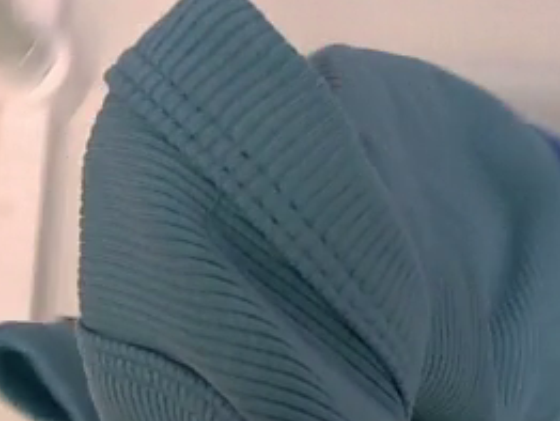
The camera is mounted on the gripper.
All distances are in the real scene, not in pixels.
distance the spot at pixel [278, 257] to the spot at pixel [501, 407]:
5.8 cm.
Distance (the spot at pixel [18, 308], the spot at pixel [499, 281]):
37.4 cm.
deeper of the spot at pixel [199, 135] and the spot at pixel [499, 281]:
The spot at pixel [499, 281].
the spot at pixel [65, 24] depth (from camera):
55.8 cm.
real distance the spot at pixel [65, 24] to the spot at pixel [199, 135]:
47.4 cm.
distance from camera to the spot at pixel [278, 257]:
11.5 cm.
